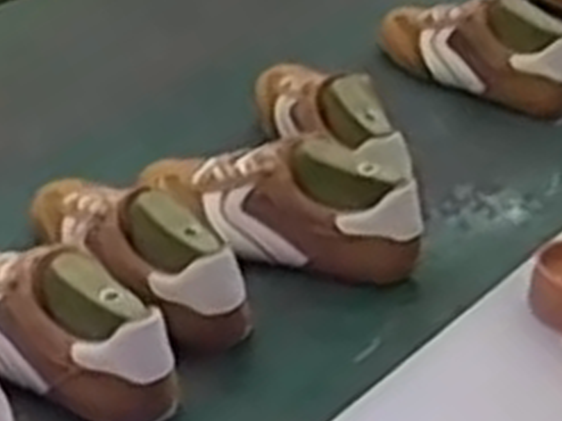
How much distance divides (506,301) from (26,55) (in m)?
0.945

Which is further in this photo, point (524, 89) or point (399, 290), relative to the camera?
point (524, 89)

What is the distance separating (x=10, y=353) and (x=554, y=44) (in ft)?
2.168

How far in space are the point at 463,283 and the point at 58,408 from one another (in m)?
0.325

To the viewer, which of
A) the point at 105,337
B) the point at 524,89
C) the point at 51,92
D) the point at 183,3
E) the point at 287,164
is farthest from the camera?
the point at 183,3

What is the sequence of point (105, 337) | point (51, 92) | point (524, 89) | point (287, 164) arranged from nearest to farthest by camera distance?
point (105, 337), point (287, 164), point (524, 89), point (51, 92)

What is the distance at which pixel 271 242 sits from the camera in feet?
3.513

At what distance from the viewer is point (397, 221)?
1.019 meters

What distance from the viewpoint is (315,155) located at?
1049 mm

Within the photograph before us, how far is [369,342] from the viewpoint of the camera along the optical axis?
970mm

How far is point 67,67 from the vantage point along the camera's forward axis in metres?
1.676

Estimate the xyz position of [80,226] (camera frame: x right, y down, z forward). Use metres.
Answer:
(-0.161, 0.013, 1.038)

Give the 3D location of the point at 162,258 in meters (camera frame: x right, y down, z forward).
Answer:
(-0.089, 0.036, 0.975)

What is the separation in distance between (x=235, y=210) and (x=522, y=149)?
388mm

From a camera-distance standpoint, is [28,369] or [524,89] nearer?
[28,369]

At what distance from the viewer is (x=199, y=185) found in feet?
3.675

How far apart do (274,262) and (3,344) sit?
0.806 feet

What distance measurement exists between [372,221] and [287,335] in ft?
0.360

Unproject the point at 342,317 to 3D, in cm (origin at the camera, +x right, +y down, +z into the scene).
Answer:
(4.8, 8.4, 102.2)

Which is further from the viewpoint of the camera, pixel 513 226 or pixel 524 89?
pixel 524 89

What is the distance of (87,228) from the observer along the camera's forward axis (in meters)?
1.008

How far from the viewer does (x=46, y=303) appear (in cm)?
90.8

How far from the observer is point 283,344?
1.007 metres
